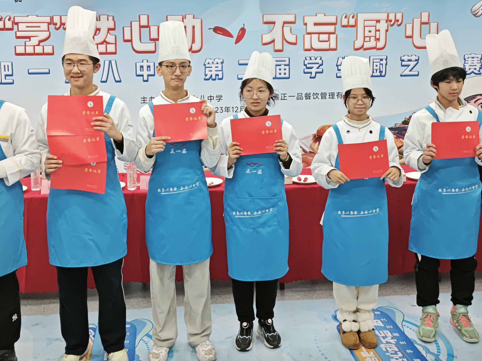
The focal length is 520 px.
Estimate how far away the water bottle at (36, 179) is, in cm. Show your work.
Edge pixels: (37, 167), (37, 190)
Actual span ≈ 16.4 cm
Apparent span = 190 - 167 = 23 px
Distance = focal length × actual span / apparent span = 520 × 16.4 / 23 = 370.8 cm
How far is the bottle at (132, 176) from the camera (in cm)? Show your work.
Edge pixels: (132, 162), (132, 190)
Actual span ≈ 20.8 cm
Apparent span = 190 - 162 = 28 px
Distance = focal length × actual span / apparent span = 520 × 20.8 / 28 = 386.3 cm
